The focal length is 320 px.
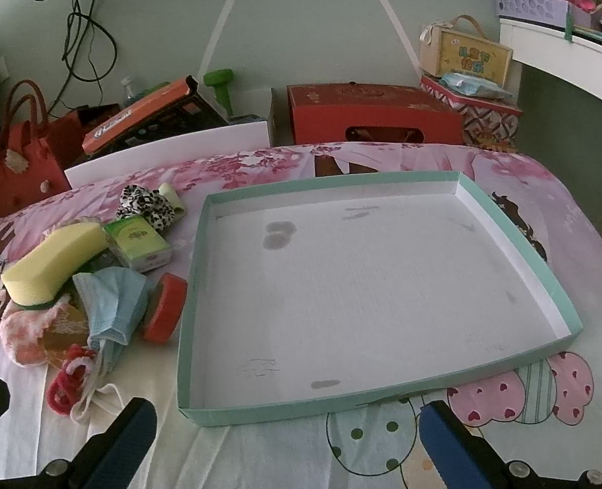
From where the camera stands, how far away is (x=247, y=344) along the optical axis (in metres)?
0.211

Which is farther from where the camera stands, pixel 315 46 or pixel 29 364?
pixel 315 46

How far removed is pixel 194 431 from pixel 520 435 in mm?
213

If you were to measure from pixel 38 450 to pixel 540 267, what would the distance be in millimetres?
438

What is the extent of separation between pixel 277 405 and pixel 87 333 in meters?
0.169

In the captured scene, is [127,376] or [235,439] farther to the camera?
[127,376]

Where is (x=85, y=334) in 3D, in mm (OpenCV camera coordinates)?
(-172, 64, 202)

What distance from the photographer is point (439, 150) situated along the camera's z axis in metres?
0.452

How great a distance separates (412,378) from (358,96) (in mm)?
567

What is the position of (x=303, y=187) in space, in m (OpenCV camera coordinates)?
(0.003, -0.061, 0.333)

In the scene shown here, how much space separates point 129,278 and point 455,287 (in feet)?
0.881

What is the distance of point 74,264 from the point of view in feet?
0.703

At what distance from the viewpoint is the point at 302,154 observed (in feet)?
1.498

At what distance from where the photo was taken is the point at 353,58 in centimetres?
69.1

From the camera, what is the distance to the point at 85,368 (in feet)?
0.560

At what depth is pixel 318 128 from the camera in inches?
21.38

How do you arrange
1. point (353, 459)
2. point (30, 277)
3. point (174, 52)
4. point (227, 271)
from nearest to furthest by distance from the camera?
point (353, 459), point (30, 277), point (227, 271), point (174, 52)

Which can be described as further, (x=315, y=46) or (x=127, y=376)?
(x=315, y=46)

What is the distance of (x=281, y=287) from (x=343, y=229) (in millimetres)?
92

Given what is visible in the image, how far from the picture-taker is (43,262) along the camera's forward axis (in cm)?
19.1

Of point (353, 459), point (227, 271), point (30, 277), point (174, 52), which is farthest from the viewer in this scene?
point (174, 52)

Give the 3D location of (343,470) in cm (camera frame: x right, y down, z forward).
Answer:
(2.6, 12.3, 14.2)

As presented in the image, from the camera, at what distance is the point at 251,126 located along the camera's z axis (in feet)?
1.618
